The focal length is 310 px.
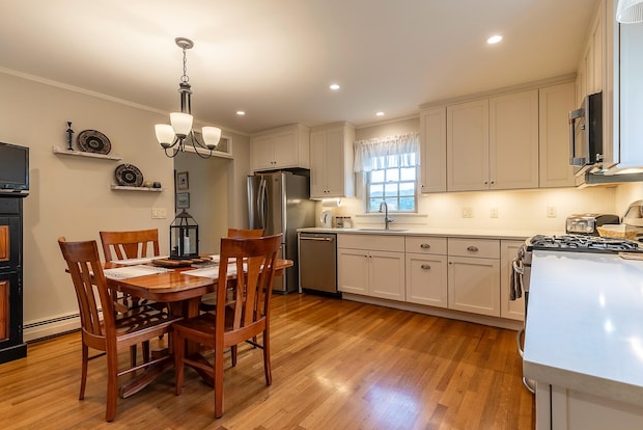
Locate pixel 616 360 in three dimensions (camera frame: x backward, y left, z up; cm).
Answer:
(-49, -47, -23)

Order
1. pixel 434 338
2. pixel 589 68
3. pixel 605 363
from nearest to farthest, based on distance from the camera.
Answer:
pixel 605 363 < pixel 589 68 < pixel 434 338

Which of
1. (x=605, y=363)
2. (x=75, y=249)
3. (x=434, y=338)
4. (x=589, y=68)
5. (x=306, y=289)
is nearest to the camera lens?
(x=605, y=363)

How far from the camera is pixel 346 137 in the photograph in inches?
167

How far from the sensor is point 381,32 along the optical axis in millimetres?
2155

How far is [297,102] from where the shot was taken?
3491 mm

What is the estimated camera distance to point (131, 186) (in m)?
3.40

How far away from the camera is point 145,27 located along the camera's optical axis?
2061 mm

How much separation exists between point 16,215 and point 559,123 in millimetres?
4671

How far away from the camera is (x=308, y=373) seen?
2.14 meters

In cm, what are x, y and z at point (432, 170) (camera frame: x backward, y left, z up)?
(-355, -127, 50)

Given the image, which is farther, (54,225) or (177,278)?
(54,225)

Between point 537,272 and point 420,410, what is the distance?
1051 mm

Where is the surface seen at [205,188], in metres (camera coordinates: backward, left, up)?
(-5.28, 1.96, 0.45)

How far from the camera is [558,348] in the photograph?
1.80 feet

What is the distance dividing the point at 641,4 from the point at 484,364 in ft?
7.03

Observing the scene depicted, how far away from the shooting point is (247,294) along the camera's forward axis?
1.77 metres

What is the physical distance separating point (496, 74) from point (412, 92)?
2.52ft

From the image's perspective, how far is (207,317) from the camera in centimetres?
195

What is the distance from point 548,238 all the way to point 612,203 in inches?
54.7

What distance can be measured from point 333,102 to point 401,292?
7.38ft

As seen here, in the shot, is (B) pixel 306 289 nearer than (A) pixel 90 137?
No
